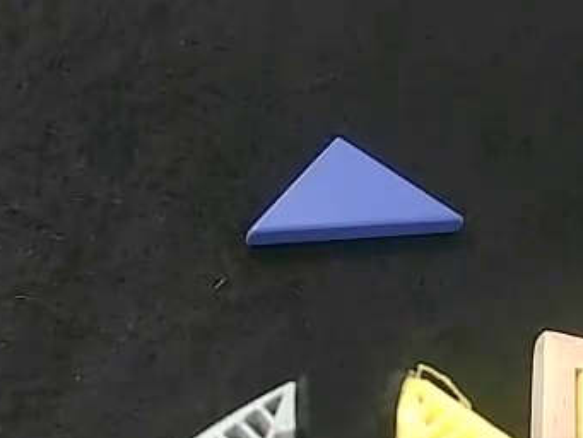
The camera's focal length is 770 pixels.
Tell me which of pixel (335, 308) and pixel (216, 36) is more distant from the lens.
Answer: pixel (216, 36)
